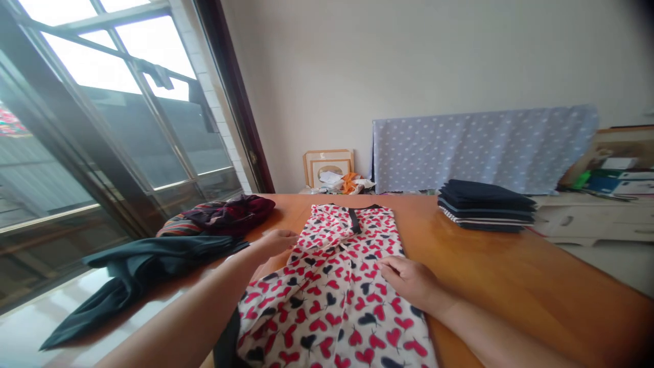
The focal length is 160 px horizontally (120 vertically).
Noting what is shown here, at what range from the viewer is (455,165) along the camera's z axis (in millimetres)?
1224

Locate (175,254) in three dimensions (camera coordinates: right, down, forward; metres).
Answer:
(-0.374, 0.213, 0.400)

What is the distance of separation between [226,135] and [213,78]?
0.466 m

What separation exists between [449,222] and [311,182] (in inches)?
50.29

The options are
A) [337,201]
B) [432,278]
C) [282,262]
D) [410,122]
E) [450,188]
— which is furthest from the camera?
[410,122]

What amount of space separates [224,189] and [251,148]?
95.0 cm

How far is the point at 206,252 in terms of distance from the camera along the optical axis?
1.515 ft

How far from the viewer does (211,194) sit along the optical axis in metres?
1.705

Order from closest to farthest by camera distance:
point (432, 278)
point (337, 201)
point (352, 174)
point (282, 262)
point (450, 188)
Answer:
point (432, 278) < point (282, 262) < point (450, 188) < point (337, 201) < point (352, 174)

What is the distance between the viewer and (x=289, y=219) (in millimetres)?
650

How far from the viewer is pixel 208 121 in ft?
6.917

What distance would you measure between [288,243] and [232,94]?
1372 mm

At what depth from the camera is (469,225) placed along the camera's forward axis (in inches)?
20.35

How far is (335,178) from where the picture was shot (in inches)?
58.25

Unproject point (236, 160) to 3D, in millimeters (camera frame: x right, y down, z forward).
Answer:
(-825, -337, 1467)

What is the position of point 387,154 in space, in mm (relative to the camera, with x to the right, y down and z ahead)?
(454, -354, 1260)

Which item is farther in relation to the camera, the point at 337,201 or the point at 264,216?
the point at 337,201

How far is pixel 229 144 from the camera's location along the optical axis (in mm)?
1381

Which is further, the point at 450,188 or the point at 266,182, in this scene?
the point at 266,182

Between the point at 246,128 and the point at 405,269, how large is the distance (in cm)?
147.7

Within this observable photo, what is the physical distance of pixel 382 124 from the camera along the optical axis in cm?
113.1

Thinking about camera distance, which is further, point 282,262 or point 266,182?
point 266,182

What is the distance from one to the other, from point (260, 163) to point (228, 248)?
1107 mm
